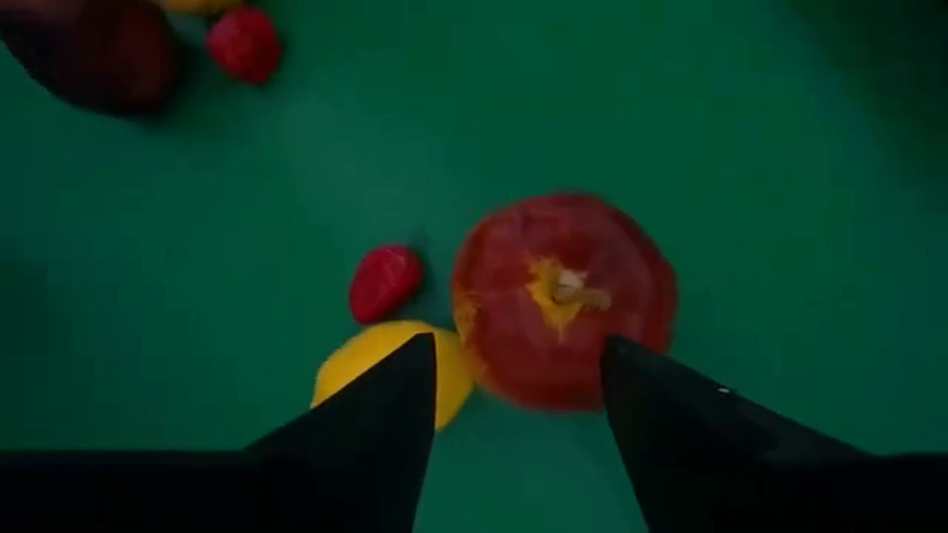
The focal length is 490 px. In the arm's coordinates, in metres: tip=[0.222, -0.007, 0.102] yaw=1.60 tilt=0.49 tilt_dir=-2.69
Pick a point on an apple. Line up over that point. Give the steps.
Apple: pixel (563, 301)
Where the gripper would land: (536, 344)
Offset right in the picture: about 0.007 m
Offset up in the picture: about 0.012 m
Picture right, in the arm's axes = (cos(yaw), sin(yaw)) = (cos(1.60), sin(1.60)) = (-0.029, 1.000)
Picture up, in the arm's axes = (-sin(yaw), cos(yaw)) = (-1.000, -0.029)
Move = offset right * picture right + offset up * picture up = 0.007 * (-0.029, 1.000) + 0.012 * (-1.000, -0.029) = (-0.012, 0.007) m
Target = tip + move = (0.222, -0.007) + (-0.012, 0.007) = (0.210, 0.000) m
Length of the move = sqrt((-0.012)^2 + 0.007^2) = 0.014 m
Lined up to begin with (within 0.02 m)? 0.014 < 0.02, so yes
